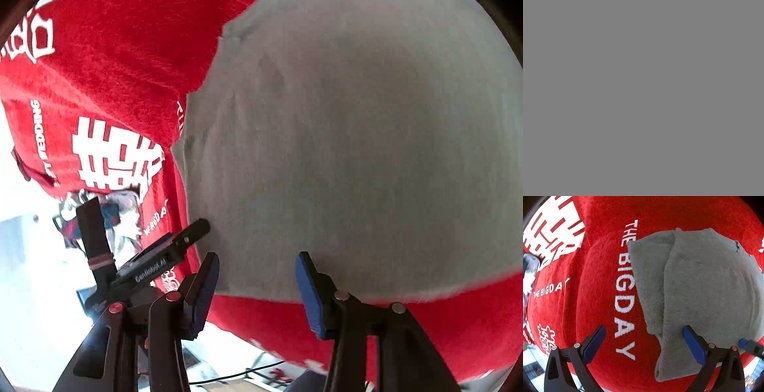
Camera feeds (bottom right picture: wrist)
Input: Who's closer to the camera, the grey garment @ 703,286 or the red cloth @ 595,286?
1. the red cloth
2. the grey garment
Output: 2.
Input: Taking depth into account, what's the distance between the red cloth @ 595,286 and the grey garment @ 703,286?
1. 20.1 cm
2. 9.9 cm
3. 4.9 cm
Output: 1.
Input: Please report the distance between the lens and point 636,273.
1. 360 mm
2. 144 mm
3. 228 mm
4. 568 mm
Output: 2.
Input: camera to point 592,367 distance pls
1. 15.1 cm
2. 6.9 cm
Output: 1.
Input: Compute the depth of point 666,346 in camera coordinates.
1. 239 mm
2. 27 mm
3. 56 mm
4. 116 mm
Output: 4.
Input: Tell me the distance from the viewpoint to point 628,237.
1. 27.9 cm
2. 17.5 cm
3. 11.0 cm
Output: 2.
